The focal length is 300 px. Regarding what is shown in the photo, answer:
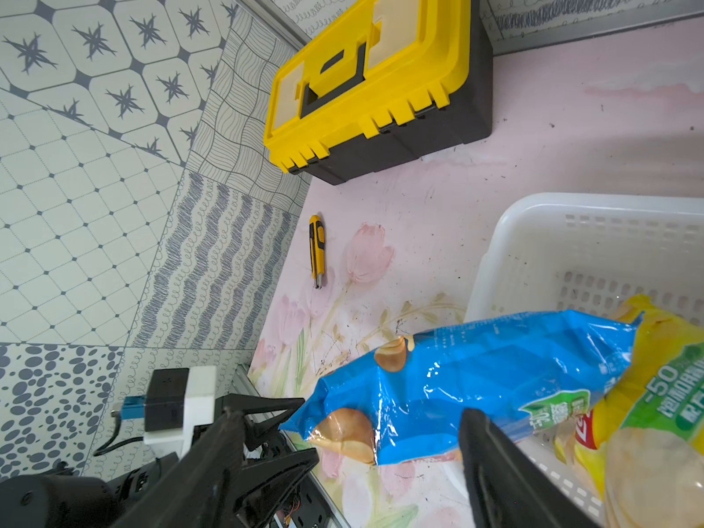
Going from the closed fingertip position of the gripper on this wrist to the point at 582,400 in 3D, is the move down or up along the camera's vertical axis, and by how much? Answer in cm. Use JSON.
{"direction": "down", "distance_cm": 2.3}

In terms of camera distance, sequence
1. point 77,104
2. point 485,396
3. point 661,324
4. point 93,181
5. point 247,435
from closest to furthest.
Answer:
point 485,396, point 661,324, point 247,435, point 77,104, point 93,181

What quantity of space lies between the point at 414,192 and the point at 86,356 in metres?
0.665

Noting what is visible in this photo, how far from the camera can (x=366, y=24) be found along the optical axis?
1.246 ft

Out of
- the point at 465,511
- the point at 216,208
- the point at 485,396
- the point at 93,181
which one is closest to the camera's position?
the point at 485,396

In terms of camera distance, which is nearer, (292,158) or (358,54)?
(358,54)

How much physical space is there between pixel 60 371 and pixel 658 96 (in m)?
0.942

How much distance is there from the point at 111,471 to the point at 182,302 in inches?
14.72

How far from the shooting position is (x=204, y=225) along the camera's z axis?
24.57 inches

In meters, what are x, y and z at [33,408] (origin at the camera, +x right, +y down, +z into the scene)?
(-0.565, 0.238, 0.519)

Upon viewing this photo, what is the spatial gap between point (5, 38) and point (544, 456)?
2.715 feet

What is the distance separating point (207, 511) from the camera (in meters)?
0.082

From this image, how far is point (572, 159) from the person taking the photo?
352 millimetres

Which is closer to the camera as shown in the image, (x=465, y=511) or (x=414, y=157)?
(x=465, y=511)

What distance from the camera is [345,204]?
612 mm

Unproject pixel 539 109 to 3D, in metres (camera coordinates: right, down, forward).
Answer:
(0.246, -0.190, 0.388)

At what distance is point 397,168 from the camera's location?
53.6 centimetres

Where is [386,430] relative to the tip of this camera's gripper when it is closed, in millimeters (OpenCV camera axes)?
(24, 53, 100)

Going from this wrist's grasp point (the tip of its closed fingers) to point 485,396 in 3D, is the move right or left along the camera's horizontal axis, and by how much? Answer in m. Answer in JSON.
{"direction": "right", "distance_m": 0.080}

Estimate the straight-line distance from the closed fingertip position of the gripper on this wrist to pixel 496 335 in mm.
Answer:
126

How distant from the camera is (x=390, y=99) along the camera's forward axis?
1.157ft

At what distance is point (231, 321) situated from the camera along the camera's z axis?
725 millimetres

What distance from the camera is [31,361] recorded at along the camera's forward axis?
499mm

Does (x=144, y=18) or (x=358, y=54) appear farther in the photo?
(x=144, y=18)

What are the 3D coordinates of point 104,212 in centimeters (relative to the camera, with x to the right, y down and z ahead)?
(-43.4, -8.4, 51.0)

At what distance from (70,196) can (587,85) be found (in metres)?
0.762

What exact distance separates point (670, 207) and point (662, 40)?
0.235 meters
